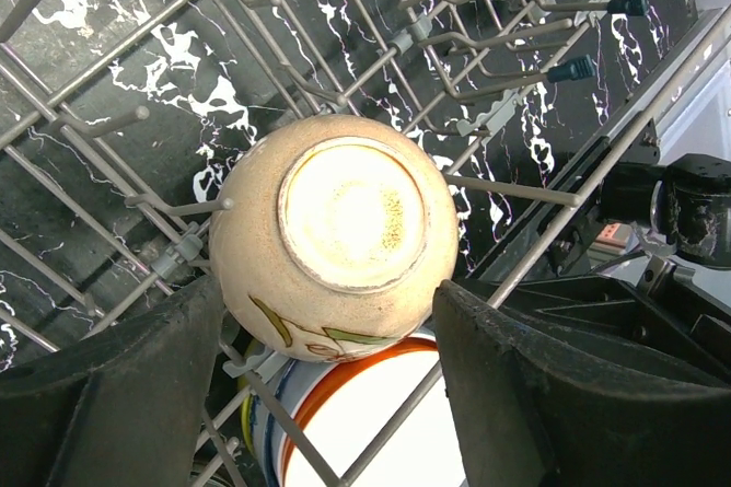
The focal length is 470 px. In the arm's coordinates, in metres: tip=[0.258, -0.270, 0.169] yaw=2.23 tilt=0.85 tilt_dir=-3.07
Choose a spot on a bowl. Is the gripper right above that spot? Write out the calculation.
Bowl: pixel (333, 240)
Going straight down, the gripper lands at: (284, 263)
Gap right in the picture ≈ 0.015 m
Gap up in the picture ≈ 0.008 m
Picture right, in the arm's axes = (cos(yaw), sin(yaw)) = (cos(2.23), sin(2.23)) = (-0.612, 0.790)
Picture up, in the arm's axes = (-sin(yaw), cos(yaw)) = (-0.790, -0.612)
Move = gap right · picture right + gap up · picture up = 0.015 · (-0.612, 0.790) + 0.008 · (-0.790, -0.612) = (-0.015, 0.007) m
New position = tip + move = (0.258, -0.270) + (-0.015, 0.007) = (0.243, -0.263) m
Distance to move = √((-0.015)² + 0.007²) = 0.017 m
Lined up (within 0.02 m)? 0.017 < 0.02, so yes
